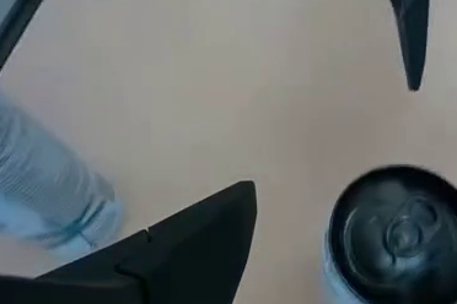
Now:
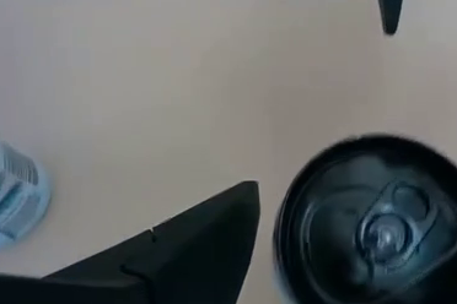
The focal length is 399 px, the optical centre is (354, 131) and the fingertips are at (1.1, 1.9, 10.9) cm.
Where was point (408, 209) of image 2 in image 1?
[421, 219]
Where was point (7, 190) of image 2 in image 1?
[96, 206]
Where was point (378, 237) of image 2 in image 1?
[399, 237]
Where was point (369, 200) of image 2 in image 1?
[392, 212]
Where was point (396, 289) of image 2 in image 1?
[412, 273]
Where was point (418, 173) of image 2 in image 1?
[428, 194]
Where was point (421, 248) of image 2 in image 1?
[431, 245]
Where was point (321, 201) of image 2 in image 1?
[358, 212]
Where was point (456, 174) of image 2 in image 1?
[456, 195]
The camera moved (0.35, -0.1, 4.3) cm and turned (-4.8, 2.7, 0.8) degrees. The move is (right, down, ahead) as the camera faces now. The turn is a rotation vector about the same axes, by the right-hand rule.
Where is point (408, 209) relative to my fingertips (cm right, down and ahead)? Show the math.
Same point in image 1: (421, 219)
Lens distortion: small
Corrected for the turn = (421, 219) rotated by (4.8, -2.7, -0.8) degrees = (402, 183)
Parallax in y = 183 - 209 = -26 px
Pixels from centre = 183 - 131 = 52 px
Depth = (focal length * move down - pixels from centre * move ahead) / parallax = (399 * (-0.1) - 52 * 4.3) / (-26) = (-39.9 - 223.6) / (-26) = -263.5 / (-26) = 10.1 cm
Right of the camera = (x - centre x) * depth / focal length = (408 - 354) * 10.1 / 399 = 1.4 cm
Down from the camera = (y - centre y) * depth / focal length = (209 - 131) * 10.1 / 399 = 2.0 cm
From the fingertips = (right, down, depth) - fingertips = (1.4, 2.0, 10.1) - (1.1, 1.9, 10.9) = (0.3, 0.1, -0.8) cm
Between the fingers? yes
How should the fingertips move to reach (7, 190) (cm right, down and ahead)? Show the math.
Same point in image 1: (96, 206)
Lens distortion: small
Corrected for the turn = (96, 206) rotated by (4.8, -2.7, -0.8) degrees = (73, 177)
Parallax in x = 73 - 7 = 66 px
Pixels from centre = 73 - 354 = -281 px
Depth = (focal length * move right - pixels from centre * move ahead) / parallax = (399 * 0.35 - (-281) * 4.3) / 66 = (139.65 - (-1208.3)) / 66 = 1347.95 / 66 = 20.4 cm
Right of the camera ~ -18.0 cm
Down from the camera ~ 3.1 cm
From the fingertips = (right, down, depth) - fingertips = (-18.0, 3.1, 20.4) - (1.1, 1.9, 10.9) = (-19.1, 1.2, 9.5) cm
Between the fingers? no
